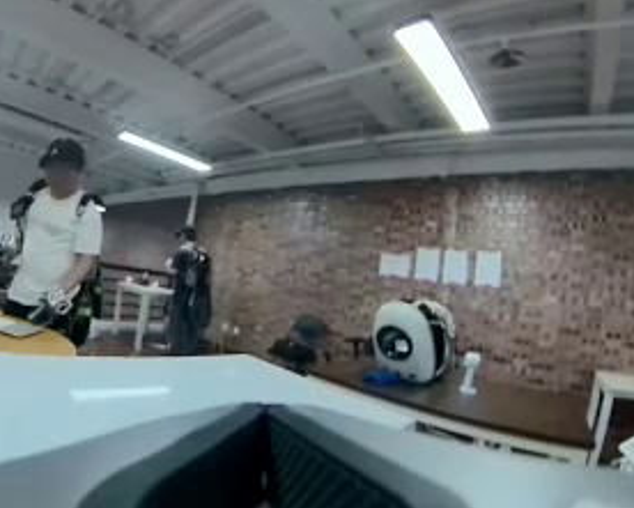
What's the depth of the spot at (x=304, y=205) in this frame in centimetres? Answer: 407 cm from the camera.
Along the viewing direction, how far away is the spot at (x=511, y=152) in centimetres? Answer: I'd say 289 cm.
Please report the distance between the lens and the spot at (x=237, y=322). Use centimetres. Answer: That's 432 cm.
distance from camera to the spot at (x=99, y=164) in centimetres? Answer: Roughly 438 cm from the viewpoint.
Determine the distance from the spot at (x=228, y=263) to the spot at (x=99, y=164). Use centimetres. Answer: Around 247 cm.
